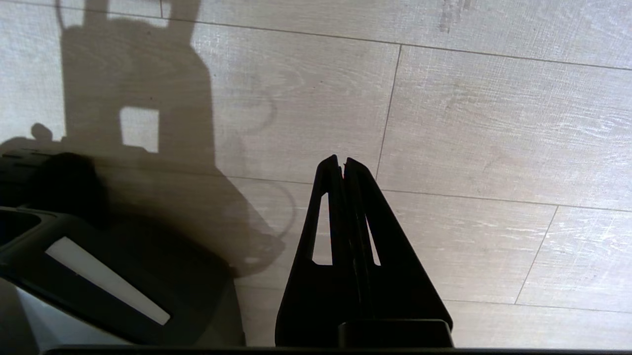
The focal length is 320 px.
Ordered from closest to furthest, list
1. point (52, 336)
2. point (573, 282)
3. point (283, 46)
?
point (52, 336) → point (283, 46) → point (573, 282)

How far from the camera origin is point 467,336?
598 mm

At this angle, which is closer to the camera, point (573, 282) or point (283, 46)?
point (283, 46)

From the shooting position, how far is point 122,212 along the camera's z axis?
478 millimetres

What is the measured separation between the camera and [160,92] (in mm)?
410

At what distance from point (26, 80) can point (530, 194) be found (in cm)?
70.8

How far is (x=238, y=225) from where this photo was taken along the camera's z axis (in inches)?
19.20

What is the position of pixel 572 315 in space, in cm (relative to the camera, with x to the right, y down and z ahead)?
(47.2, 25.4, 58.3)

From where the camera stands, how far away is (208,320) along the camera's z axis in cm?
35.8

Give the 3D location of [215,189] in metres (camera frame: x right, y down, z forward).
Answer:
(-0.148, 0.015, 0.464)

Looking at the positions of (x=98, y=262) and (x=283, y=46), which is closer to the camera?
(x=98, y=262)

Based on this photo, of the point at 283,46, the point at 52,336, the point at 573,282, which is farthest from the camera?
the point at 573,282

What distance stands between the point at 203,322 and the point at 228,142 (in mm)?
226

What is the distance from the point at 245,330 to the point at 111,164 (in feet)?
1.196

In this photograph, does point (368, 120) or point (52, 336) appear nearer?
point (52, 336)

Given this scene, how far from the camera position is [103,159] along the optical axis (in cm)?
44.4

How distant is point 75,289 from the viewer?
9.83 inches

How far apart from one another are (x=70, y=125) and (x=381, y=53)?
0.422 meters

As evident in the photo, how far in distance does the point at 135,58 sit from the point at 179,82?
58 mm

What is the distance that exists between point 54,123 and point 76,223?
0.224m

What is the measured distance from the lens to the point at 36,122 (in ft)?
1.383

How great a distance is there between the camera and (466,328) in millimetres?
587

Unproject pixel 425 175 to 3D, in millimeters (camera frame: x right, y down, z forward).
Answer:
(157, -4, 459)
